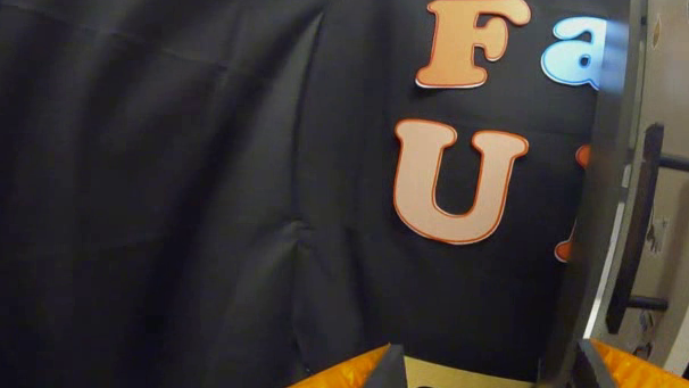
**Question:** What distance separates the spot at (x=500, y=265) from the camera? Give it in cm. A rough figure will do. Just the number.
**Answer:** 77

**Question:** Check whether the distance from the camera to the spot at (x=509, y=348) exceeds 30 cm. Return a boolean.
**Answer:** true

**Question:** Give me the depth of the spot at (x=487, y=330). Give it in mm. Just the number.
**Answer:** 792

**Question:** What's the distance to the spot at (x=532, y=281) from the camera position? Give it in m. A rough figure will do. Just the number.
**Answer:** 0.73

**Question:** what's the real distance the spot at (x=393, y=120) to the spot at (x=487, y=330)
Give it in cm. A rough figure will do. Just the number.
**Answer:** 65

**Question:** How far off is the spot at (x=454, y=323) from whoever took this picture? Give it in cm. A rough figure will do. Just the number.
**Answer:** 84

